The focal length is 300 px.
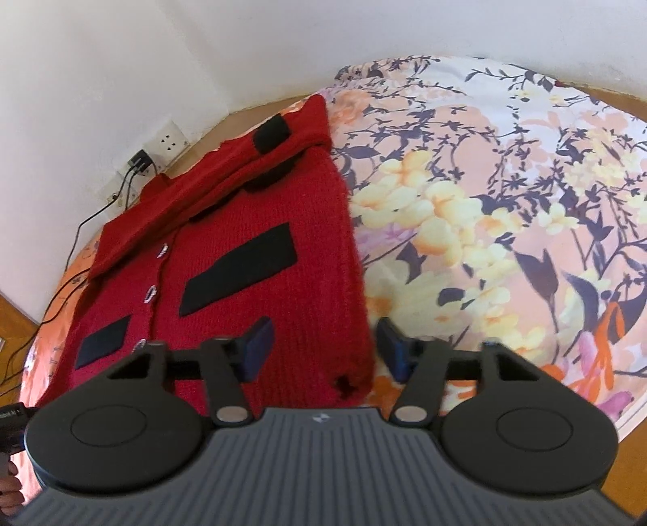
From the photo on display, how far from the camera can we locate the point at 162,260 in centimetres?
32.2

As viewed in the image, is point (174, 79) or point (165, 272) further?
point (174, 79)

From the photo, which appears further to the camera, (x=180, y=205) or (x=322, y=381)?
(x=180, y=205)

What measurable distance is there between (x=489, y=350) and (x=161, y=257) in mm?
350

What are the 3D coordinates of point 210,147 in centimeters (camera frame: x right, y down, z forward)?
(-25.3, -24.3, 62.5)

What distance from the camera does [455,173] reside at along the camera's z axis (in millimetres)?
222

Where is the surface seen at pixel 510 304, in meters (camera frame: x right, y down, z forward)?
(0.102, 0.027, 0.139)

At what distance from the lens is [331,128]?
0.367m

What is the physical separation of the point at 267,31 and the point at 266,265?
0.497 meters

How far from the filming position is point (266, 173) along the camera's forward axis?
326 millimetres

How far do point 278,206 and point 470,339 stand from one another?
0.203m

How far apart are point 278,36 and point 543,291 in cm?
58.3

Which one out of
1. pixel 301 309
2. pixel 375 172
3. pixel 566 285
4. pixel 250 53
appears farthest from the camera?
pixel 250 53

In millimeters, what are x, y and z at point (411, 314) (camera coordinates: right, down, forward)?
(51, 34, 164)

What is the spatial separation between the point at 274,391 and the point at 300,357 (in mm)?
26

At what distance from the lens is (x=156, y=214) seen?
357mm

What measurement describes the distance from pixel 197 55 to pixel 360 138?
2.005 ft

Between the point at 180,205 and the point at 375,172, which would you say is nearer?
the point at 375,172

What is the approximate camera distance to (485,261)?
6.52 inches

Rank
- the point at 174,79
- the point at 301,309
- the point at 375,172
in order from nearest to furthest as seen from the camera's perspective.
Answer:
the point at 301,309, the point at 375,172, the point at 174,79

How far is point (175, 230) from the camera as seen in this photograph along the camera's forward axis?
0.363 meters

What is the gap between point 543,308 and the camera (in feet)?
0.423

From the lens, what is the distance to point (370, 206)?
0.782 ft
